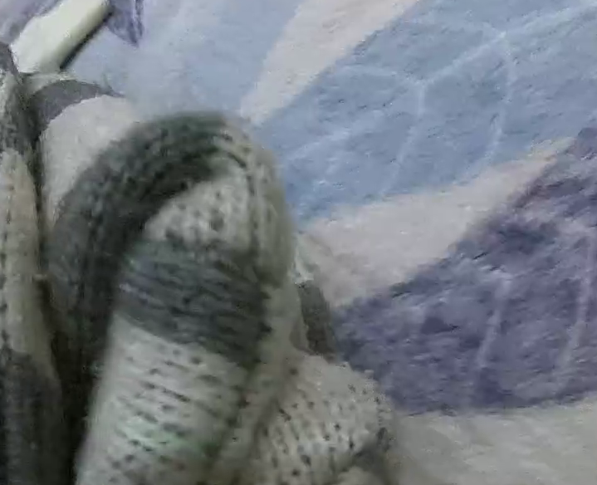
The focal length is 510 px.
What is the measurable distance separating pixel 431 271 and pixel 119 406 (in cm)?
12.3

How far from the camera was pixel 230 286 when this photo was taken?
7.4 cm

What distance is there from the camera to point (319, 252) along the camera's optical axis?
0.19 metres

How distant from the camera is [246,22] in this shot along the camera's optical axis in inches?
10.43

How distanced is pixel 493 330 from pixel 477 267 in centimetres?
2.1

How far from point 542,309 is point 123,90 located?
0.26 metres

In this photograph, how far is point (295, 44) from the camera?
24.0 centimetres

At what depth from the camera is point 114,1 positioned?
14.09 inches

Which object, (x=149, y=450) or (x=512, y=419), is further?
(x=512, y=419)

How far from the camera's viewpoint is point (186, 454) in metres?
0.07

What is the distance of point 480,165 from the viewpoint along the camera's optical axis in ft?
0.57

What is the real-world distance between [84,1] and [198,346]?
1.298 ft

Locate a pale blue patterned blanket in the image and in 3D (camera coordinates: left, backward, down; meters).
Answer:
(485, 97), at (-0.074, -0.182, -0.055)

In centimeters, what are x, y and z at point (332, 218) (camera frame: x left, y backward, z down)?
(-1.3, -19.4, -0.9)

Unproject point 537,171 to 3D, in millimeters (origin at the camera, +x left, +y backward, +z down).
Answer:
(-85, -163, -26)

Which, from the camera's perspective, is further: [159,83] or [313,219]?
[159,83]

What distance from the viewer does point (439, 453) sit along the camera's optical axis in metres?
0.14

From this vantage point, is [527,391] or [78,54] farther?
[78,54]
